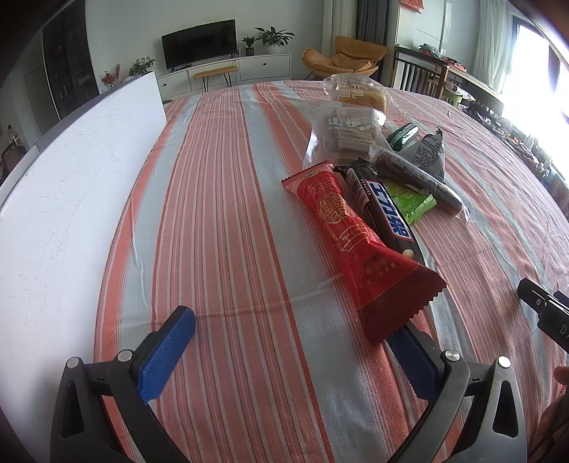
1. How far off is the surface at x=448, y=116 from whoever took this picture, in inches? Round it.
I'd say 15 in.
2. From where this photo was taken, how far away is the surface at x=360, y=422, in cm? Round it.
Maybe 7 cm.
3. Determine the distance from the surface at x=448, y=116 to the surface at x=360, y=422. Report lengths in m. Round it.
About 0.61 m apart.
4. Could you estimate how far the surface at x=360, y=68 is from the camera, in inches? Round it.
Roughly 55 in from the viewpoint.
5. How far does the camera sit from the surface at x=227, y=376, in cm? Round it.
Depth: 9 cm.
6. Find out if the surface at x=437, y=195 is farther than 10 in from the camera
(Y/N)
N
